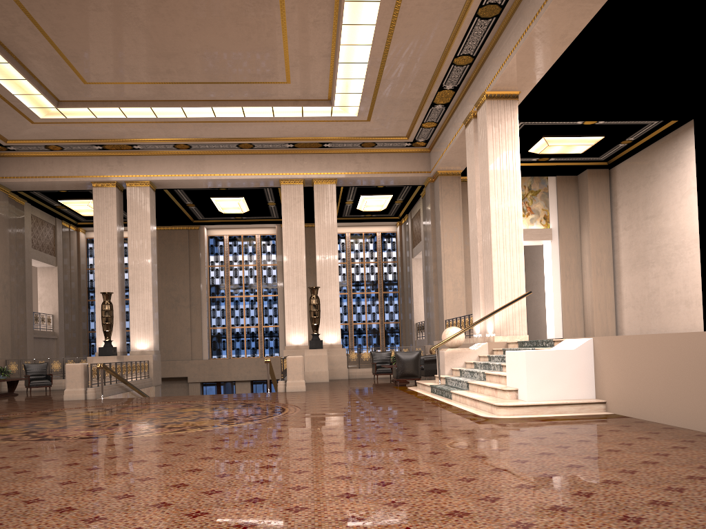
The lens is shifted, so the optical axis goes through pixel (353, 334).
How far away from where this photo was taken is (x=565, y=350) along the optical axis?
26.4 ft

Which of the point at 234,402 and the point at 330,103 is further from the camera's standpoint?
the point at 330,103

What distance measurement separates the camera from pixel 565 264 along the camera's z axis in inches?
777

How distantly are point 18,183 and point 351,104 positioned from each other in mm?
10697

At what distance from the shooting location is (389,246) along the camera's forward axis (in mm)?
26798

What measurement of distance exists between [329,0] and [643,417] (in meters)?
9.22

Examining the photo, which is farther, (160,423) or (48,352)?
(48,352)

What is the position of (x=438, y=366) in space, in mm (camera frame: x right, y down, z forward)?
(1714, 644, 12231)

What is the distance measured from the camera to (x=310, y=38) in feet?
41.7

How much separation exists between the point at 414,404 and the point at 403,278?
16.9 meters

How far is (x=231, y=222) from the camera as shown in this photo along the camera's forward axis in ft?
83.6

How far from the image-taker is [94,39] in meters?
12.4

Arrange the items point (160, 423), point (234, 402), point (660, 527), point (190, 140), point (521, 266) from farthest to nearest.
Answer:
point (190, 140) → point (521, 266) → point (234, 402) → point (160, 423) → point (660, 527)

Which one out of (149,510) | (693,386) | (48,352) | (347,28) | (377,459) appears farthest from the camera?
(48,352)

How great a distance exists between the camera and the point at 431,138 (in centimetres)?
1844

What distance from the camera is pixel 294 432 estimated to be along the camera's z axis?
22.2 ft

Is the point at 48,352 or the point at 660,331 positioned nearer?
the point at 660,331

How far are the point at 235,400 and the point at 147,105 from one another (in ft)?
28.4

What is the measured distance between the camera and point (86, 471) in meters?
4.88

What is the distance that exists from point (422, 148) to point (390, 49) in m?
6.44

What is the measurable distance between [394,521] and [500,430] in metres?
3.53

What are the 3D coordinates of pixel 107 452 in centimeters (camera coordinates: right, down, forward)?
(-235, 114, 580)

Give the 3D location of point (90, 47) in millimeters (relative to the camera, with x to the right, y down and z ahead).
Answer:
(-5514, -6023, 12768)
